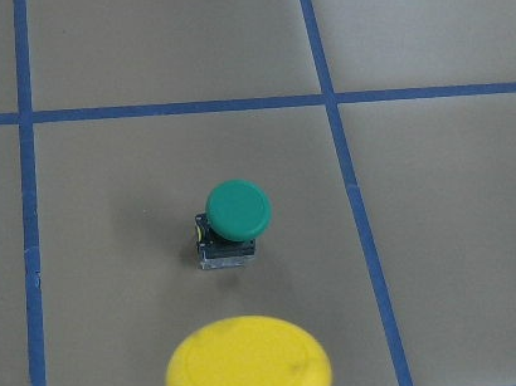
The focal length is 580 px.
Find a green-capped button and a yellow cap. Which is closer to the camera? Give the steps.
Green-capped button: pixel (238, 206), depth: about 34.2 cm
Yellow cap: pixel (249, 376), depth: about 14.4 cm
Depths: 14.4 < 34.2
Answer: yellow cap
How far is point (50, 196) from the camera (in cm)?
41.4
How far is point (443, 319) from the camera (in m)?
0.410
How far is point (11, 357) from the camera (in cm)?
37.2
